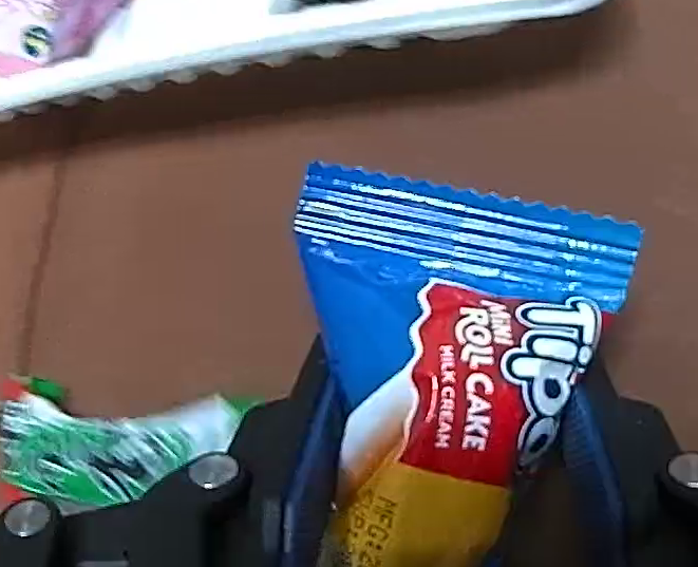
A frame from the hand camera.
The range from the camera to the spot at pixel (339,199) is 105 mm.
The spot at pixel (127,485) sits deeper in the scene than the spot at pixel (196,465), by 51 mm.
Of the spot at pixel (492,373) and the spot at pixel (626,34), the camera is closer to the spot at pixel (492,373).
